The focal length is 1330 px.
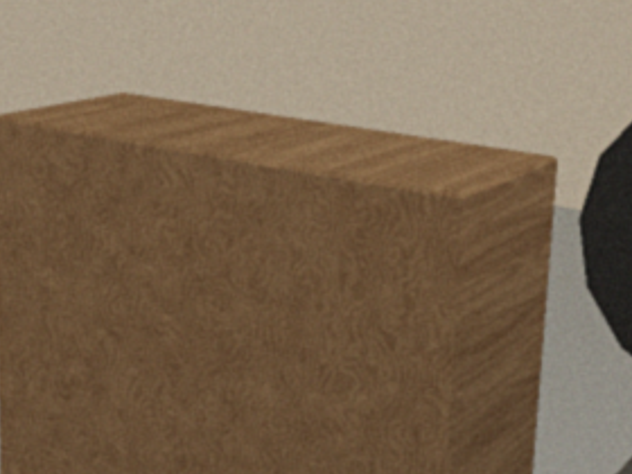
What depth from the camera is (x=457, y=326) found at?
1.15 meters

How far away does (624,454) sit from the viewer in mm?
2793

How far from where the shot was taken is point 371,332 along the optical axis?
1.20 m

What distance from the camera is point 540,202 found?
1273 millimetres
